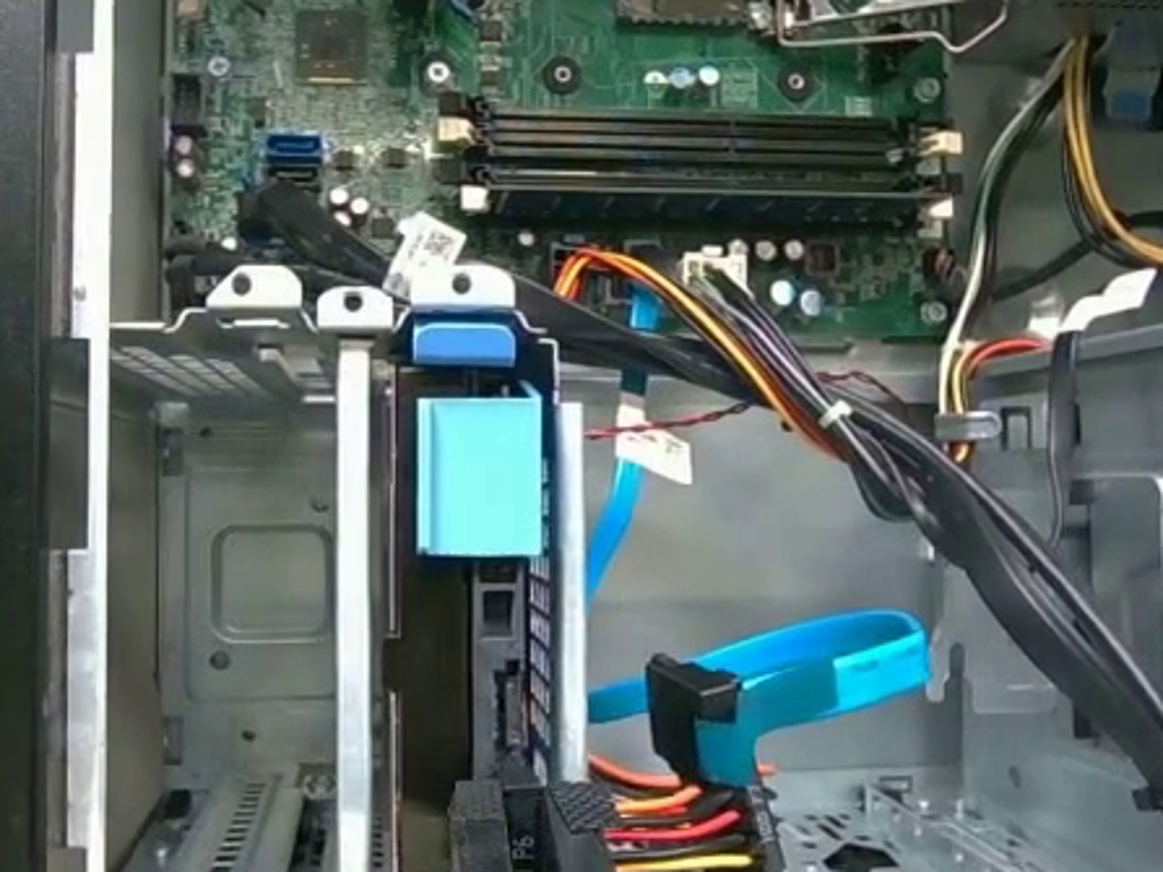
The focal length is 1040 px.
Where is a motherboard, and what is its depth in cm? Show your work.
Location: (493, 16)
Edge pixels: (167, 68), (945, 68)
Apparent size = 945 - 167 = 778 px
True size ≈ 24.3 cm
Depth = focal length × true size / apparent size = 1040 × 24.3 / 778 = 32.5 cm
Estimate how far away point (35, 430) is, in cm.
14.9
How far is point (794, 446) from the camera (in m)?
0.339
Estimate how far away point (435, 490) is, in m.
0.171
